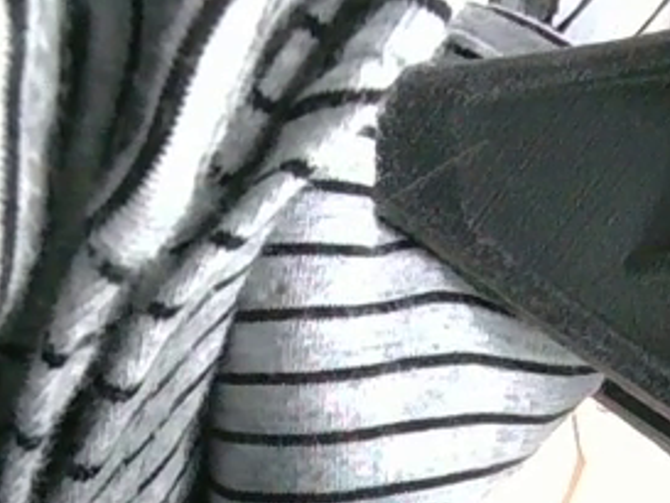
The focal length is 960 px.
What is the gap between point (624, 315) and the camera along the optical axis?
10.3cm

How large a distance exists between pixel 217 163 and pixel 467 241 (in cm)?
3.0

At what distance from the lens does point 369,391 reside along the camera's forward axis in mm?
94

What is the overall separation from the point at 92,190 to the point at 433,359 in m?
0.041

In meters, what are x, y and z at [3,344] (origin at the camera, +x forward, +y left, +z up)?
(0.071, 0.025, -0.007)

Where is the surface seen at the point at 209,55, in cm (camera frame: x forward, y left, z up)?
(7.0, 0.9, 1.4)

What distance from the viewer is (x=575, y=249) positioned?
10.3 centimetres

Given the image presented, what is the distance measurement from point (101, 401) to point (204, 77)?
0.027 meters

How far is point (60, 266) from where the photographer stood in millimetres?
73

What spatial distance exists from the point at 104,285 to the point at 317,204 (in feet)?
0.086

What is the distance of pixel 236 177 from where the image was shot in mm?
88

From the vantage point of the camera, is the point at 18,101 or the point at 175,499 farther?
the point at 175,499

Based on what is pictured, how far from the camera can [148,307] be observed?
7.8 cm

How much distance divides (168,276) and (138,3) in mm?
21

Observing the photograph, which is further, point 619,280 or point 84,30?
point 619,280

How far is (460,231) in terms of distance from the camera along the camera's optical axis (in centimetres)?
10.1

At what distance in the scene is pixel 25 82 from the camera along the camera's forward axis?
6.3cm

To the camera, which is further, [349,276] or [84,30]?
[349,276]

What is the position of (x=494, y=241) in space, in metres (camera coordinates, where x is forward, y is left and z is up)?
(0.102, -0.017, 0.001)

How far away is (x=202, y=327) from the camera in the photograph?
8.7cm

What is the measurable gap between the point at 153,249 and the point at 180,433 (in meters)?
0.026
